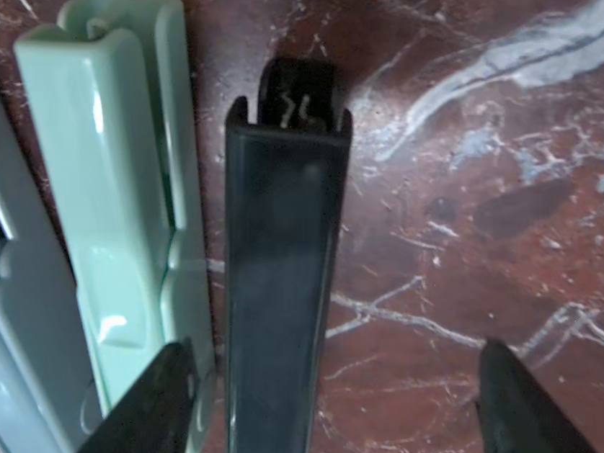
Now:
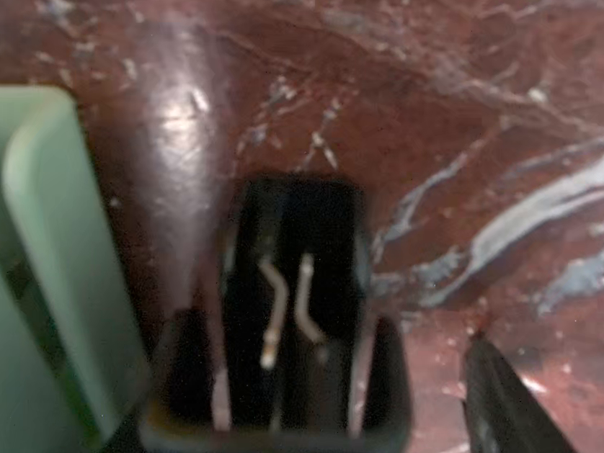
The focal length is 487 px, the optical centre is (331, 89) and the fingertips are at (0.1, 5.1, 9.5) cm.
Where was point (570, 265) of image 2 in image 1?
[466, 134]
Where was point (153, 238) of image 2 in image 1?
[213, 101]
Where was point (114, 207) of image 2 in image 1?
[194, 77]
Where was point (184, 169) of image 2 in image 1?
[238, 54]
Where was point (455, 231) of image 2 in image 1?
[397, 105]
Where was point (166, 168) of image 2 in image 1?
[227, 52]
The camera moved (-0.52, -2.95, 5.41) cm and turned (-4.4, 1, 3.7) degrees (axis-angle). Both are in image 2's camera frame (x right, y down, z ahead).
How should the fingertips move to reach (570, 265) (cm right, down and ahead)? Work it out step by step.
Same point in image 1: (466, 134)
Lens distortion: small
Without the rotation = (466, 134) rotated by (4.4, -1, -3.7) degrees = (458, 88)
Parallax in y = 88 − 265 = -177 px
Pixels from centre = 88 − 89 = -1 px
Depth = (focal length × move down − pixels from centre × move ahead) / parallax = (487 × (-2.95) − (-1) × 5.41) / (-177) = (-1436.65 − (-5.41)) / (-177) = -1431.24 / (-177) = 8.1 cm
Right of the camera ≈ 4.0 cm
Down from the camera ≈ 2.7 cm
Offset = (right, down, depth) − fingertips = (4.0, 2.7, 8.1) − (0.1, 5.1, 9.5) = (3.9, -2.4, -1.4) cm
Between the fingers? no
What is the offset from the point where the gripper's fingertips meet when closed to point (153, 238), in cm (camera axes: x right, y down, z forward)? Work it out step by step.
Same point in image 1: (213, 101)
Lens distortion: small
Without the rotation = (213, 101) rotated by (4.4, -1, -3.7) degrees = (204, 71)
Parallax in y = 71 − 238 = -167 px
Pixels from centre = 71 − 89 = -18 px
Depth = (focal length × move down − pixels from centre × move ahead) / parallax = (487 × (-2.95) − (-18) × 5.41) / (-167) = (-1436.65 − (-97.38)) / (-167) = -1339.27 / (-167) = 8.0 cm
Right of the camera ≈ -2.9 cm
Down from the camera ≈ 2.3 cm
Offset = (right, down, depth) − fingertips = (-2.9, 2.3, 8.0) − (0.1, 5.1, 9.5) = (-3.0, -2.8, -1.5) cm
Between the fingers? no
